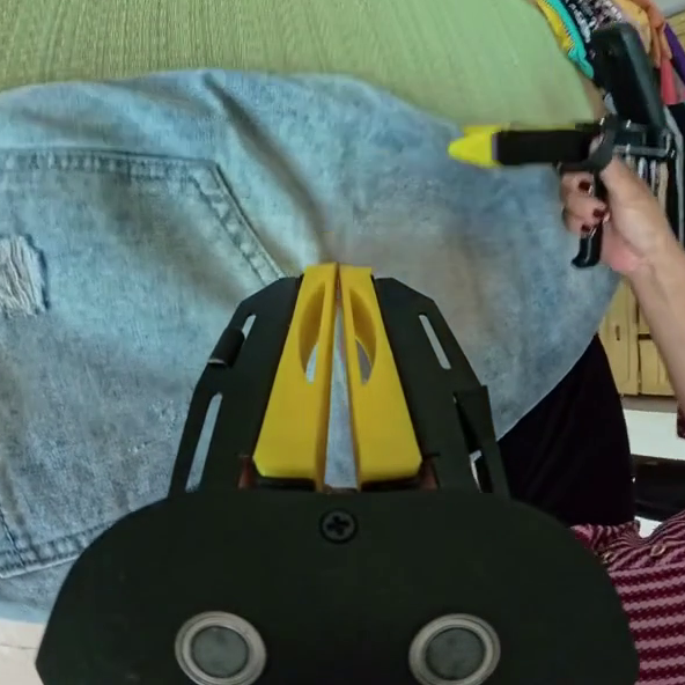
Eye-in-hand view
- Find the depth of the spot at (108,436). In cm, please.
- About 13.4 cm.
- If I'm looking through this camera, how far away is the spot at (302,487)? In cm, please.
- About 6.7 cm.
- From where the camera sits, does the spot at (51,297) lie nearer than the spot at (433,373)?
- No.
